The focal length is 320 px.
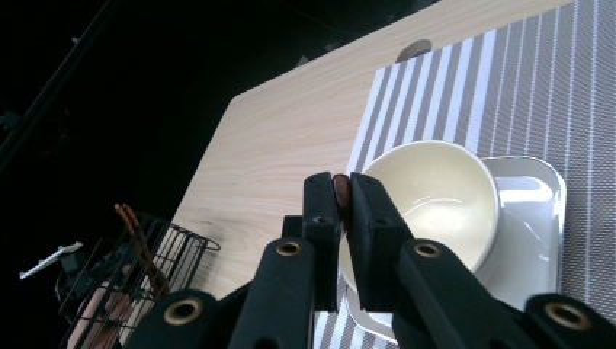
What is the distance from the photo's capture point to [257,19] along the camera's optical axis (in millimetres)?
1447

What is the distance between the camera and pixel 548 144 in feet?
0.776

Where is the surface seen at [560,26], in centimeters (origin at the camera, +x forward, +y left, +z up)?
(27.4, -22.1, 13.0)

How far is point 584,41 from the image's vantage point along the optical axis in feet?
0.831

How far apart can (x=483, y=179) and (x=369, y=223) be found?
0.152m

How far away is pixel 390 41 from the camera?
0.444m

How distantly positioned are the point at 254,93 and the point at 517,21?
20.64 inches

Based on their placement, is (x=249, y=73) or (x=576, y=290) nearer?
(x=576, y=290)

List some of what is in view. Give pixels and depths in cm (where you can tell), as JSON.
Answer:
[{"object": "spoon handle", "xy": [339, 188]}, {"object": "bowl", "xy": [442, 199], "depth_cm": 25.4}, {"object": "white tray", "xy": [535, 240], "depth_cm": 21.2}]

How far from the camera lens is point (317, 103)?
50.5 cm

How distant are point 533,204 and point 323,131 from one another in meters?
0.286

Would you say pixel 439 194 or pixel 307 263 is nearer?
pixel 307 263

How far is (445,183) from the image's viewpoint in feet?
0.796

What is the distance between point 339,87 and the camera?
480 mm

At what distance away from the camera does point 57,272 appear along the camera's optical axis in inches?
41.86

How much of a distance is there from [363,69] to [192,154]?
101.3 centimetres

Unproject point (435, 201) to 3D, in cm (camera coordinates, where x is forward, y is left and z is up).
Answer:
(25.8, -10.5, -2.1)

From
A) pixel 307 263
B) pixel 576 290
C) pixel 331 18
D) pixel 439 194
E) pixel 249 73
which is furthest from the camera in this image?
pixel 331 18
